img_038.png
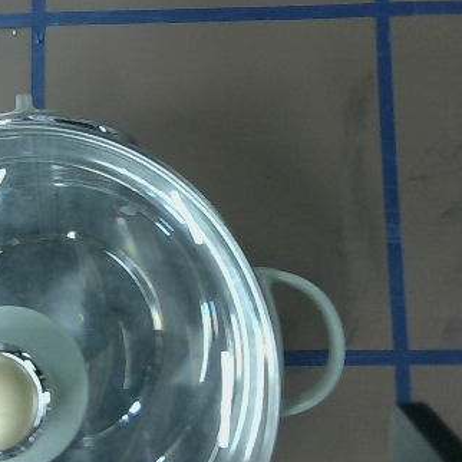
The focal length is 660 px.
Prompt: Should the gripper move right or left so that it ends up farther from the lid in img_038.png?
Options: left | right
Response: right

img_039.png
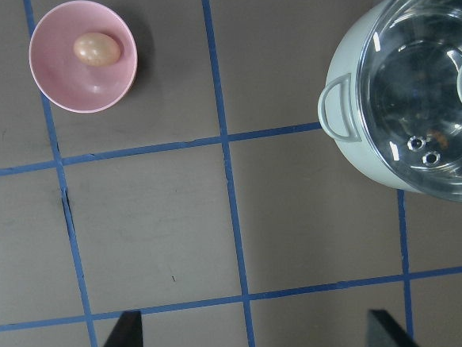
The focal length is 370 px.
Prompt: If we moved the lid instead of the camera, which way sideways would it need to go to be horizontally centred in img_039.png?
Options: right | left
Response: left

